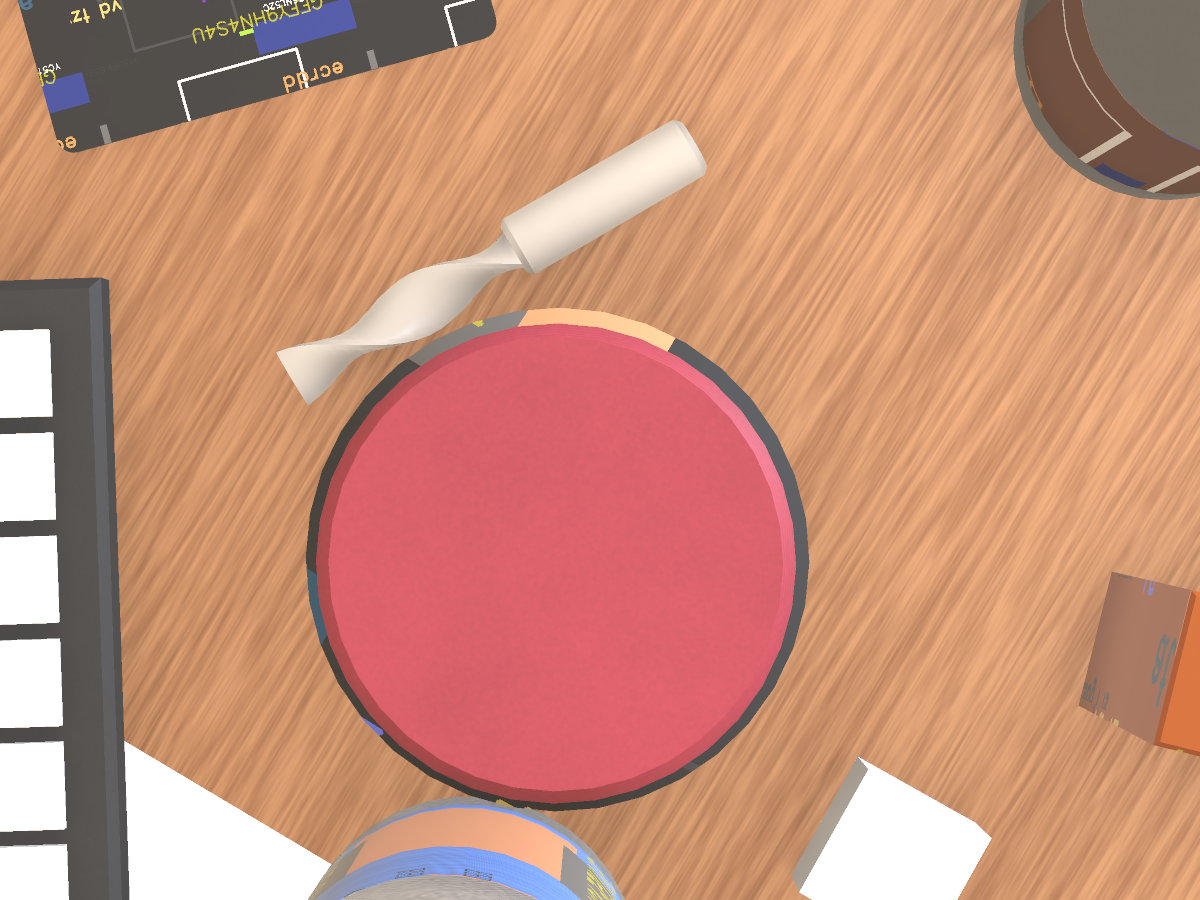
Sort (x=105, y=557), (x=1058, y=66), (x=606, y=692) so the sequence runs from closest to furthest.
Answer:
(x=606, y=692), (x=1058, y=66), (x=105, y=557)

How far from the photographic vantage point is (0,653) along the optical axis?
2.029 feet

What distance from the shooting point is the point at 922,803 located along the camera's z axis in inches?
24.01

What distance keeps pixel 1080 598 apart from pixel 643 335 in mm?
155

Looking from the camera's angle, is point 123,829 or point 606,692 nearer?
point 606,692

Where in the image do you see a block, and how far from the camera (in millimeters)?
(888, 844), 610 millimeters

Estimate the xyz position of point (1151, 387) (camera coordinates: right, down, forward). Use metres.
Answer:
(0.104, -0.012, 0.635)

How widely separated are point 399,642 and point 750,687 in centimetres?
5.2

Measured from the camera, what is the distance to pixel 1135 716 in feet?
1.88

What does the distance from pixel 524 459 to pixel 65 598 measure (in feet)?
0.51

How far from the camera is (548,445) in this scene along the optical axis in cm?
49.5

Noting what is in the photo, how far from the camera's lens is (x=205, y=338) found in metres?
0.64

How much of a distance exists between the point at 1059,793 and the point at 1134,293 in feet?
0.31

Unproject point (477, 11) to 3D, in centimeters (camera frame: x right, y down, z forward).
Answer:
(-2.3, -8.3, 63.5)

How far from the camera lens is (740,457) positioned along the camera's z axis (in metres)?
0.49

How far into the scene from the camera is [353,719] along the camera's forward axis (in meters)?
0.64

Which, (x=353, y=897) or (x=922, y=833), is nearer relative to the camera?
(x=353, y=897)

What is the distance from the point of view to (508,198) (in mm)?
636
